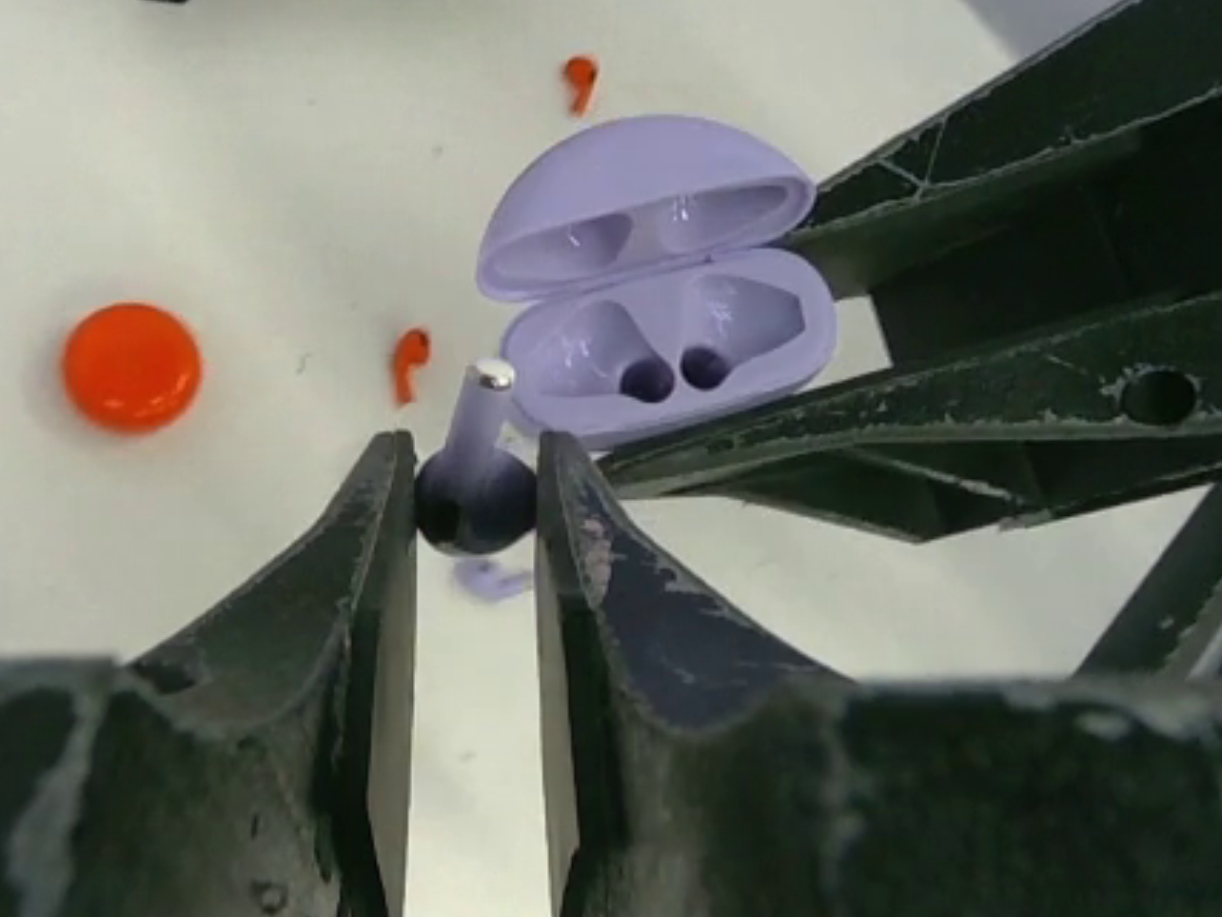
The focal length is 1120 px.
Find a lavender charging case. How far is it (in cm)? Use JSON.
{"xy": [663, 324], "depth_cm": 15.1}
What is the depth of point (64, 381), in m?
0.402
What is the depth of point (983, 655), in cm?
49.2
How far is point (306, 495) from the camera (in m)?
0.418
